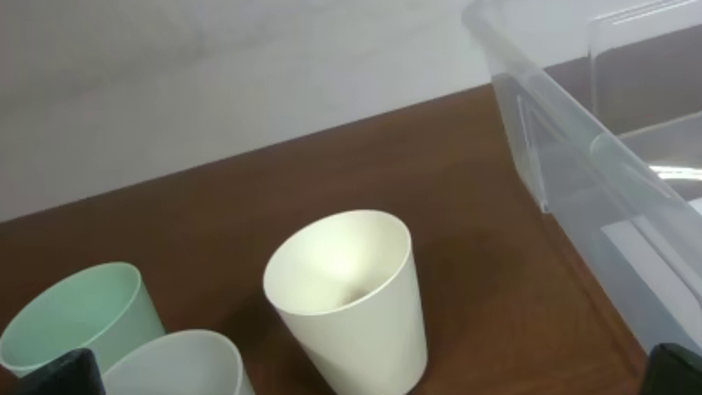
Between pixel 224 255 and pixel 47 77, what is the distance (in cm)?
29.9

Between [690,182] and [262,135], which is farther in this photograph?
[262,135]

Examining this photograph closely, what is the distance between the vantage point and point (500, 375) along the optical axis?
0.298 metres

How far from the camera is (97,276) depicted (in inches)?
13.46

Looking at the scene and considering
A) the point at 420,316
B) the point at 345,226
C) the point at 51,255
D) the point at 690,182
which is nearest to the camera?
the point at 420,316

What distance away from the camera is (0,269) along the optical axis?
57.8 cm

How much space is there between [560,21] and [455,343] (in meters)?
0.251

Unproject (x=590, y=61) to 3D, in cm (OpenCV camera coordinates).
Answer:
(18.5, -10.5, 42.3)

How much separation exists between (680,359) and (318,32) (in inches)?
21.36

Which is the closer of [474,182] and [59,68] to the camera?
[474,182]

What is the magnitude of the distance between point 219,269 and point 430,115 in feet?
0.891

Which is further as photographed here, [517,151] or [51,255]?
[51,255]

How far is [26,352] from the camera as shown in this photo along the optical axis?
31.8 cm

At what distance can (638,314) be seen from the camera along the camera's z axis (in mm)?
270

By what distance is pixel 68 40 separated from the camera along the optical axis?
578 millimetres

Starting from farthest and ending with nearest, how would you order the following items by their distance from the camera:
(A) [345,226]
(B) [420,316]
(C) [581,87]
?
(C) [581,87] > (A) [345,226] > (B) [420,316]

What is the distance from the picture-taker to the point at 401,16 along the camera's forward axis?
57.7 centimetres

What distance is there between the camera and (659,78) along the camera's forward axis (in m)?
0.425

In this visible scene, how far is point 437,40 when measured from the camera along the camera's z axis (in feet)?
1.938

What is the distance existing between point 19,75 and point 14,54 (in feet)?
0.072

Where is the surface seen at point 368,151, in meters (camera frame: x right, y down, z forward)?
(0.018, -0.046, 0.562)

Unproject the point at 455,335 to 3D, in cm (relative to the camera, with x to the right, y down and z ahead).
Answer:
(6.1, 8.1, 33.0)

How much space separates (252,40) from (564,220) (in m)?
0.374
